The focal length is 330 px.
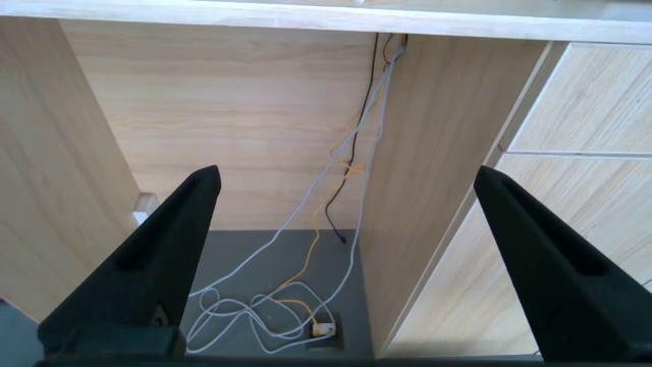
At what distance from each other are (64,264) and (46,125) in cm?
30.0

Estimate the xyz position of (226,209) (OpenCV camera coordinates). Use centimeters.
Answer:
(-34.3, 6.3, 116.8)

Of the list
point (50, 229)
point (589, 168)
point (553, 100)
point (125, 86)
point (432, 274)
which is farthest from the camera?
point (125, 86)

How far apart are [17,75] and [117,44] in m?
0.20

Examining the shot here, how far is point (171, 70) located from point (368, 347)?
0.92m

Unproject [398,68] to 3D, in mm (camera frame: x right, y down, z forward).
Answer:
(160, -273, 759)

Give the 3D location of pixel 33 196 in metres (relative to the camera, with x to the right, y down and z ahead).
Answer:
(-0.573, 0.009, 0.664)

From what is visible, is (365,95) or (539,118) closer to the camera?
(539,118)

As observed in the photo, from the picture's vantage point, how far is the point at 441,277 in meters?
0.59

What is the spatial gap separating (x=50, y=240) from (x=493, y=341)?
40.16 inches

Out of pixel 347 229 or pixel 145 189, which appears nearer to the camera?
pixel 145 189

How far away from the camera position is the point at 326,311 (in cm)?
106.4

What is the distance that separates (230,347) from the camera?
100.2cm

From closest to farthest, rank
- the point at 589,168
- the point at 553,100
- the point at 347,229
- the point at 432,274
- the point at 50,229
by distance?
the point at 553,100 → the point at 589,168 → the point at 432,274 → the point at 50,229 → the point at 347,229

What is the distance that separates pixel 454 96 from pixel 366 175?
581 mm

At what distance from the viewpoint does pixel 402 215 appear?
72.9 centimetres

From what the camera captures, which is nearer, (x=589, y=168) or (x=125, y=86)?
(x=589, y=168)

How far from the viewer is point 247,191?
1.11 metres

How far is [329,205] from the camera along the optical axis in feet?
3.82

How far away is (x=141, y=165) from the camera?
1.01 metres

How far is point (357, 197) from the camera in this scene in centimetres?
114.2

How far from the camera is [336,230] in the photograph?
1252 mm

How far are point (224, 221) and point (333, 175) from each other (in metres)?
0.44
